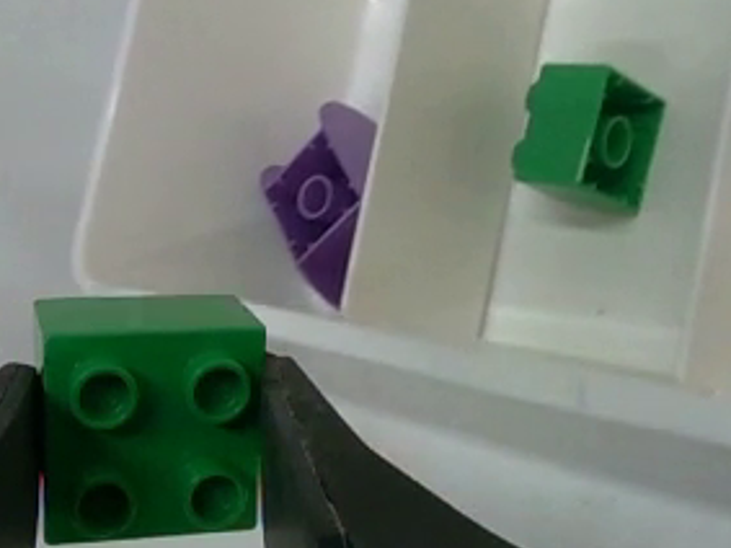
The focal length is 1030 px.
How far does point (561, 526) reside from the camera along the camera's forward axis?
0.946ft

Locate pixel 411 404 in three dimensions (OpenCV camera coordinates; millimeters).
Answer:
(14, 41, 327)

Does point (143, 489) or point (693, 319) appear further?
point (693, 319)

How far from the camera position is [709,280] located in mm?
207

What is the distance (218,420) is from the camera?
5.31 inches

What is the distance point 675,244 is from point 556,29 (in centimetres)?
7.6

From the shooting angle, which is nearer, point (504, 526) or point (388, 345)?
point (388, 345)

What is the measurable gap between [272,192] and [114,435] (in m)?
0.19

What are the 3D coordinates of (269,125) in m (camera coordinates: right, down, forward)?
(-0.032, -0.050, 0.343)

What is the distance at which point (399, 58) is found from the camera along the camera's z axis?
10.42 inches

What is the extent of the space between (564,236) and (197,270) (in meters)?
0.11

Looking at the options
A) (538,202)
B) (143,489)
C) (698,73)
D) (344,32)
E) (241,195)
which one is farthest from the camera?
(344,32)

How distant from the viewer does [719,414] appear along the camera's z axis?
0.17m

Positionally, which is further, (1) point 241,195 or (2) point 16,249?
(2) point 16,249

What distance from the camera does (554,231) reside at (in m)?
0.30

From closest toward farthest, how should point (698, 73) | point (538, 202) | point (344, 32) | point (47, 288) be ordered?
point (698, 73) → point (538, 202) → point (344, 32) → point (47, 288)

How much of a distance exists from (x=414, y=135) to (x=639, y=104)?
58 mm

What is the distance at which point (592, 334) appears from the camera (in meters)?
0.29

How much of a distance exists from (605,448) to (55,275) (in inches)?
11.09

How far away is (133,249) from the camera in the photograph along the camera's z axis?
1.016ft

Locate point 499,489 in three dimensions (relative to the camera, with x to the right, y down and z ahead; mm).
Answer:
(37, 61, 302)

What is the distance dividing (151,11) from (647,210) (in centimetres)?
15.4

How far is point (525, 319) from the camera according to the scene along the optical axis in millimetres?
302
